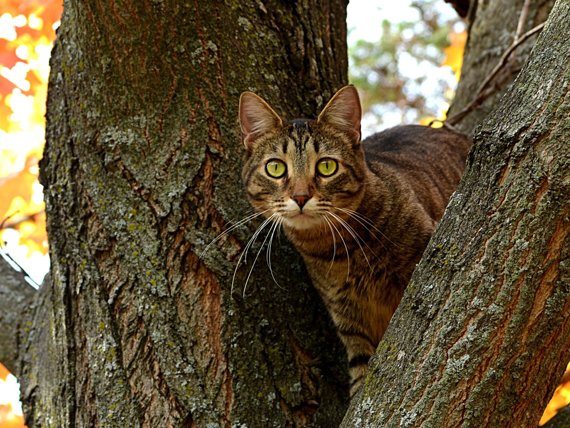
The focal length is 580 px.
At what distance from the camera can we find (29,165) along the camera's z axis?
4.26 metres

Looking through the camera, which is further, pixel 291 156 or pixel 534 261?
pixel 291 156

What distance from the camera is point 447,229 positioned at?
1.52m

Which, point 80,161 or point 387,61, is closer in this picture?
point 80,161

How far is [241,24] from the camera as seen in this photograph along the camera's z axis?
7.37 feet

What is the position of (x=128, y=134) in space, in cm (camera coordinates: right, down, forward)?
(-57, -29, 210)

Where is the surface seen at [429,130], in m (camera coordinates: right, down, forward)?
(0.83, -0.48, 3.33)

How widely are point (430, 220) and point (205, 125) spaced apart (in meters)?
1.02

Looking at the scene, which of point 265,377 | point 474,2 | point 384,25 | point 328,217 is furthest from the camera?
point 384,25

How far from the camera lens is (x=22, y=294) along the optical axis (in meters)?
2.53

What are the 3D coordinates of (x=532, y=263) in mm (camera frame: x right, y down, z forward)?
(575, 115, 1355)

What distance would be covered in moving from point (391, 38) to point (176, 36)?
29.4 feet

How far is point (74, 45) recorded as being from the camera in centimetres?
212

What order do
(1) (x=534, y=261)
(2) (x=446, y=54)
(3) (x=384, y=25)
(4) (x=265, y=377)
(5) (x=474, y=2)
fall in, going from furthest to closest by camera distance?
(3) (x=384, y=25), (2) (x=446, y=54), (5) (x=474, y=2), (4) (x=265, y=377), (1) (x=534, y=261)

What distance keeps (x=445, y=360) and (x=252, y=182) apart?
1144mm

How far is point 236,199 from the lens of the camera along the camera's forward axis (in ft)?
7.13

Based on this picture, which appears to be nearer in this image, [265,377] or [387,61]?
[265,377]

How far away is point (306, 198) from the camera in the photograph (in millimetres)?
2233

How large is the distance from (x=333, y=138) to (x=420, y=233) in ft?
1.74

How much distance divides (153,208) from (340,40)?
4.20 ft

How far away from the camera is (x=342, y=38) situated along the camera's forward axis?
2756mm

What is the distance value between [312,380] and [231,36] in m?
1.32

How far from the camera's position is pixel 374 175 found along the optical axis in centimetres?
253
